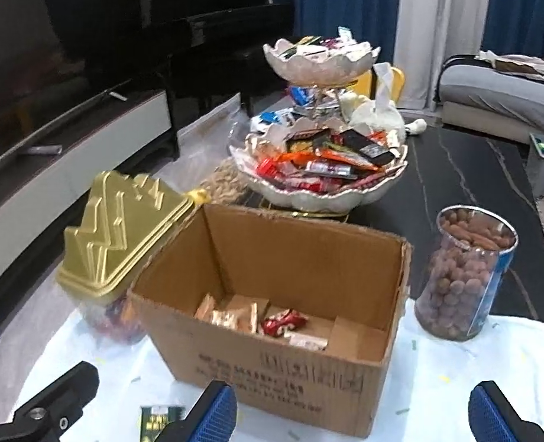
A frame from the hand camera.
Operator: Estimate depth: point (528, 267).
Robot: Approx. 0.481 meters.
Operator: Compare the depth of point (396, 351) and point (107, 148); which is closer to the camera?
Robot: Point (396, 351).
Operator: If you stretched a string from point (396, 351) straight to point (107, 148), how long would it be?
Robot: Approx. 1.433 meters.
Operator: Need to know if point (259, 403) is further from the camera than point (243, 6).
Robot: Nope.
